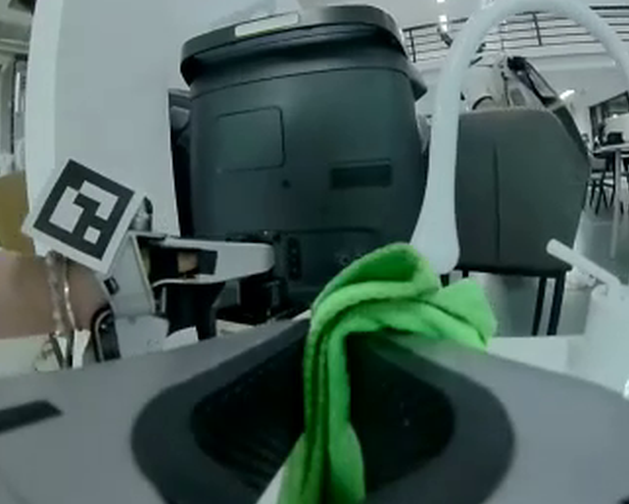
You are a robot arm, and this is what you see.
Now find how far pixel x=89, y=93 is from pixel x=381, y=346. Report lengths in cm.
Approximately 58.0 cm

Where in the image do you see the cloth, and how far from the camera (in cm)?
x=330, y=397, 8.6 cm

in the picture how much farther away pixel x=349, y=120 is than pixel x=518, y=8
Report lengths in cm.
Approximately 39.4 cm

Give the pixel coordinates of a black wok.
Not found

